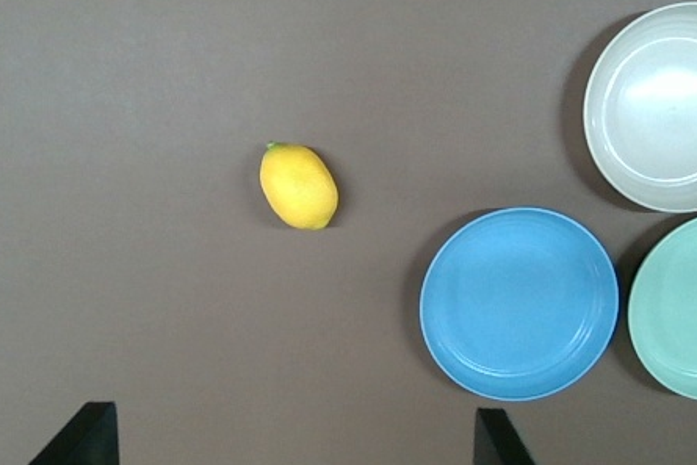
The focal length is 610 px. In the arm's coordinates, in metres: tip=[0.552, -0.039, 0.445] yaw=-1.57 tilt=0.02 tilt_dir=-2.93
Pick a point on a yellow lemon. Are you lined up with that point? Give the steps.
Yellow lemon: at (296, 182)
Where the gripper would land: (324, 223)
Error right in the picture ≈ -0.023 m
Error up in the picture ≈ 0.046 m
Picture right, in the arm's axes = (cos(yaw), sin(yaw)) = (cos(-1.57), sin(-1.57)) = (0.001, -1.000)
Picture up, in the arm's axes = (-sin(yaw), cos(yaw)) = (1.000, 0.001)
Move = error right × picture right + error up × picture up = -0.023 × (0.001, -1.000) + 0.046 × (1.000, 0.001) = (0.046, 0.023) m
Target = tip + move = (0.552, -0.039) + (0.046, 0.023) = (0.598, -0.016) m
Distance to move = √(0.046² + 0.023²) = 0.051 m
Lined up (within 0.02 m)? 0.051 ≥ 0.02, so no
